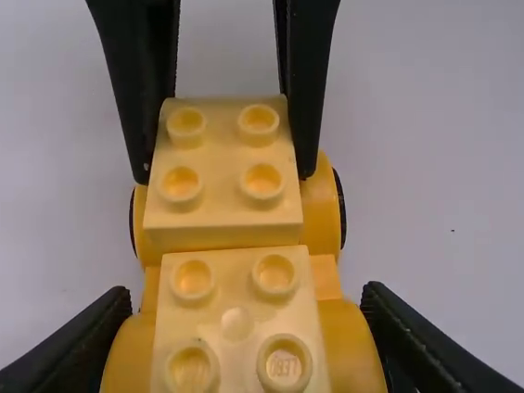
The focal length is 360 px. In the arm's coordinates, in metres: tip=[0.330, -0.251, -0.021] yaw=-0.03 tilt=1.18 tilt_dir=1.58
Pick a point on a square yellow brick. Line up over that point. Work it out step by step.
Square yellow brick: at (236, 320)
Where the gripper would land: (246, 305)
Offset right in the image: about 0.000 m
Offset up in the image: about -0.012 m
Image right, in the arm's axes = (cos(yaw), sin(yaw)) = (cos(-0.03), sin(-0.03)) = (1.000, -0.030)
Image up, in the arm's axes = (-sin(yaw), cos(yaw)) = (0.030, 1.000)
Move = offset right * image right + offset up * image up = 0.000 * (1.000, -0.030) + (-0.012) * (0.030, 1.000) = (0.000, -0.012) m
Target = tip + move = (0.330, -0.251) + (0.000, -0.012) = (0.330, -0.263) m
Length of the move = sqrt(0.000^2 + (-0.012)^2) = 0.012 m
Lined up to begin with (within 0.02 m)? 0.012 < 0.02, so yes
